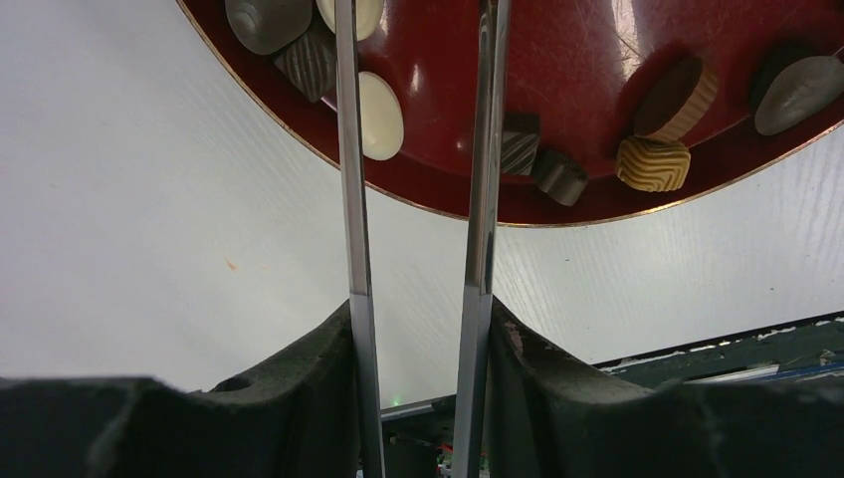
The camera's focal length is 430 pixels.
Question: For this image, determine the depth of the red plate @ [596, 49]. Answer in millimeters.
Answer: 183 millimetres from the camera.

Question: how far forward along the gripper's pointing direction is the dark chocolate @ [520, 133] relative to the finger tips
Answer in millimeters.
Answer: 79 millimetres.

Question: Is the dark chocolate @ [520, 133] to your left, gripper-wise? Write 1 for yes and 0 for no.
Answer: 0

Question: Does the end effector need a leftward or rightward shift to align with the red plate?
Answer: That's right.

